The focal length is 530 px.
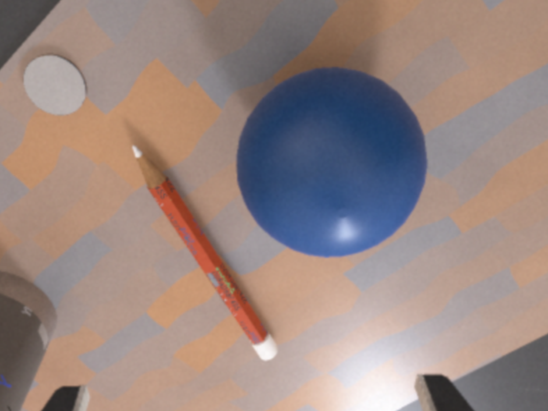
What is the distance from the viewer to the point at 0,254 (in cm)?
24.5

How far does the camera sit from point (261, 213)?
0.176m

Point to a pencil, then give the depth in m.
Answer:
(205, 255), 0.238 m

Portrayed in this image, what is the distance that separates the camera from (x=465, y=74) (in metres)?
0.211

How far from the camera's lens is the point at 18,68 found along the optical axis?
7.92 inches

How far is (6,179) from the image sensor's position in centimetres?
22.5

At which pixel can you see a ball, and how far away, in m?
[331, 162], 0.157 m

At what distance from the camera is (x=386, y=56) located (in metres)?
0.206

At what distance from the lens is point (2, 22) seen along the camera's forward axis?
19.4 cm

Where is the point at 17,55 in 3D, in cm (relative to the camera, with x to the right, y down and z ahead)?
(-9.8, -5.7, 19.9)

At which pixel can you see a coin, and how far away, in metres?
[55,84], 0.203 metres

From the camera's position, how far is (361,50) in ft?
0.670

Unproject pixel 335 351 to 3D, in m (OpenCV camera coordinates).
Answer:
(0.033, 0.080, 0.287)
